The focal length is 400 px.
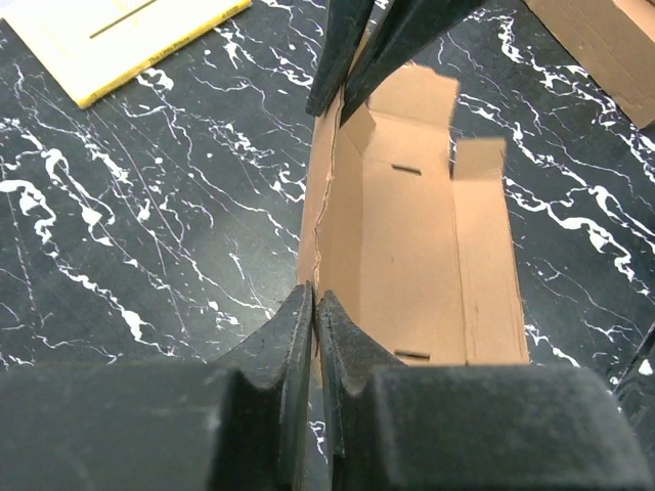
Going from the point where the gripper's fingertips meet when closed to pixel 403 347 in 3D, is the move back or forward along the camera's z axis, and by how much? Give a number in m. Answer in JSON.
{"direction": "forward", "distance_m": 0.163}

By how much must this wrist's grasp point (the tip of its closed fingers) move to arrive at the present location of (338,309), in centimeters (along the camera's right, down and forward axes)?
(0.7, -0.1, -3.1)

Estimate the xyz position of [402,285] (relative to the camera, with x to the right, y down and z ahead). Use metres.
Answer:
(0.068, 0.031, 0.330)

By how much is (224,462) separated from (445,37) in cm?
50.1

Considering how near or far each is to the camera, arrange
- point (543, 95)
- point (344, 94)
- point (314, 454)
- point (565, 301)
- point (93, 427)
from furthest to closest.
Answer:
1. point (543, 95)
2. point (565, 301)
3. point (314, 454)
4. point (344, 94)
5. point (93, 427)

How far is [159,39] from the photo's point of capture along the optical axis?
1.353 ft

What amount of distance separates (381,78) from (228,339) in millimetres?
252

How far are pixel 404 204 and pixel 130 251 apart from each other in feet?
0.818

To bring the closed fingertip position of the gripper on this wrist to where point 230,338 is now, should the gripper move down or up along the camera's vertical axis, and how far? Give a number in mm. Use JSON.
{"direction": "down", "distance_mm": 57}

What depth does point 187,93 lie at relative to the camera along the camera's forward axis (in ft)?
1.342

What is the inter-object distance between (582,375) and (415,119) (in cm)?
40.1

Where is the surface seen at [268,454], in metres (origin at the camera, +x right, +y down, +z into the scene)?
(-0.008, 0.030, 0.059)

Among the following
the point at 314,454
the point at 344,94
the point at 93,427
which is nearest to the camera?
the point at 93,427

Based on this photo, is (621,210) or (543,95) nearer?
(621,210)

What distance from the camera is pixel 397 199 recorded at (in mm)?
362

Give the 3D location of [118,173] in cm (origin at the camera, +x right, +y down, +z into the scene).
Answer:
(-19.2, -7.1, 37.9)

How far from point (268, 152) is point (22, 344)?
0.885ft

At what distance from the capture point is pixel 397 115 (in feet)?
1.310

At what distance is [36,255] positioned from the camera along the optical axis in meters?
0.353

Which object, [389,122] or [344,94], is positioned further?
[389,122]

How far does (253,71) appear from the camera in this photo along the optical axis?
1.379 feet

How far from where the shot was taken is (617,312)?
1.169 feet

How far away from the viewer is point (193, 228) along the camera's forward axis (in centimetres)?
36.5

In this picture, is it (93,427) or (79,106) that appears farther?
(79,106)

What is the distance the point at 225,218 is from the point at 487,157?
25.5 cm

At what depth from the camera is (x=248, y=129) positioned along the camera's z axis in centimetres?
39.9

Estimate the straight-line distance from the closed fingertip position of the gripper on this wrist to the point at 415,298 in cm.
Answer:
19.7
